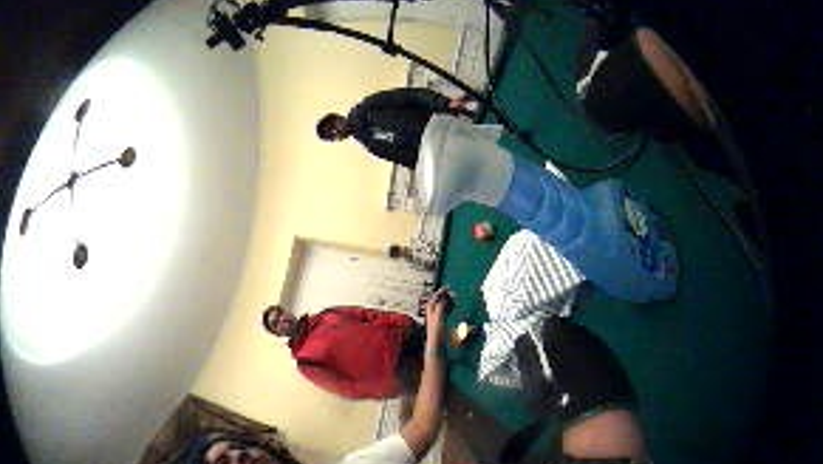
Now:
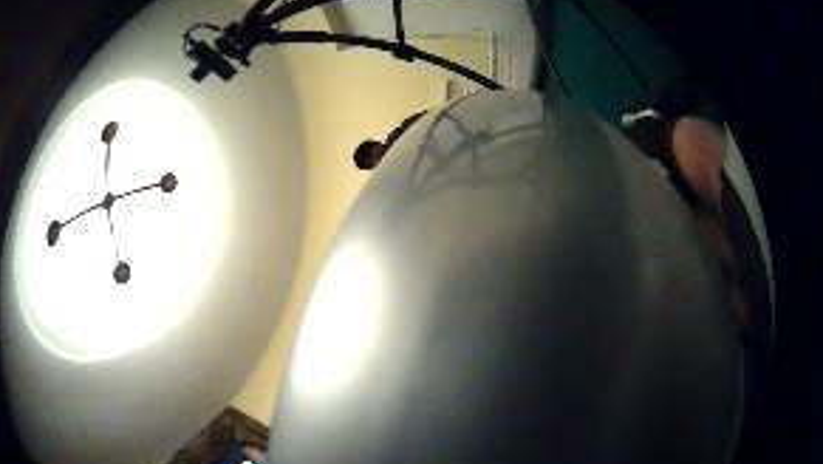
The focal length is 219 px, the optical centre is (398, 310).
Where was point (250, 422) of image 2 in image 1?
[212, 408]
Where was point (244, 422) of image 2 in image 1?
[206, 408]
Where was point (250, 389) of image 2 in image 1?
[209, 374]
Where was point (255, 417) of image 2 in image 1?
[217, 401]
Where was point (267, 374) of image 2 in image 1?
[225, 357]
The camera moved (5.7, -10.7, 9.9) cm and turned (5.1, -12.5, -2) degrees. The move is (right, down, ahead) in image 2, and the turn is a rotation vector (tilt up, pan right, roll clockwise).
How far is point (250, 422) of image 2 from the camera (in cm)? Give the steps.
Same point in image 1: (212, 408)
Lens distortion: too large to triangulate
Estimated depth ≈ 233.8 cm
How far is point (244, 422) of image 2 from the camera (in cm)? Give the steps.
Same point in image 1: (206, 408)
Lens distortion: too large to triangulate
Estimated depth ≈ 231.1 cm
